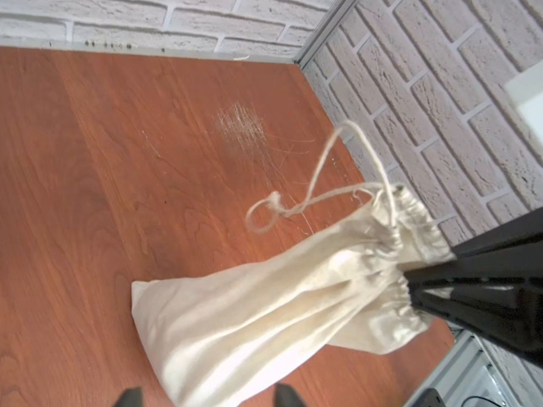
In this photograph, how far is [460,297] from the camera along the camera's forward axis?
0.200m

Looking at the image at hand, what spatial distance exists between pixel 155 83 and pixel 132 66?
1.85 inches

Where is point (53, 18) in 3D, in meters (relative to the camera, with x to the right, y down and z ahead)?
(-0.341, -0.274, 0.429)

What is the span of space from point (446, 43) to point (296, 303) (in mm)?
660

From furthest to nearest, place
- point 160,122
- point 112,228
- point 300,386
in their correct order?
1. point 160,122
2. point 300,386
3. point 112,228

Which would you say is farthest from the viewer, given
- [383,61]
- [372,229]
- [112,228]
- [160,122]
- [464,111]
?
[383,61]

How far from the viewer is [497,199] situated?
2.148 feet

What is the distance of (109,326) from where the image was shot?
30.9 centimetres

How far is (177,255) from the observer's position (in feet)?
1.311

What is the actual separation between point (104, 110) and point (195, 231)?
22.9cm

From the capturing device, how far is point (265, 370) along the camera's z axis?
0.606 feet

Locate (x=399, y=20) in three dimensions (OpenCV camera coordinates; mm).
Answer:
(250, -351, 714)

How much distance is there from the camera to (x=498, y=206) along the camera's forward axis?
25.78 inches

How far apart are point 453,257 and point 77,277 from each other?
13.95 inches

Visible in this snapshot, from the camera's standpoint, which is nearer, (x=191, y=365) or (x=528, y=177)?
(x=191, y=365)

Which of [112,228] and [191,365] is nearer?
[191,365]

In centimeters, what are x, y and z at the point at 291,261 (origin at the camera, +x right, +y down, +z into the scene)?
(1.1, 3.6, 19.8)

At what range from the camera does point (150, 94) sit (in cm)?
50.0

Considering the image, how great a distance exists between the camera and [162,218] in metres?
0.411

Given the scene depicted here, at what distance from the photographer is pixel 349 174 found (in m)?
0.729

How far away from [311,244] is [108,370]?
26.8 centimetres

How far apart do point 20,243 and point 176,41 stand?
0.472 meters

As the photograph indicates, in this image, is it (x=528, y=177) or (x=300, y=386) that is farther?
(x=528, y=177)
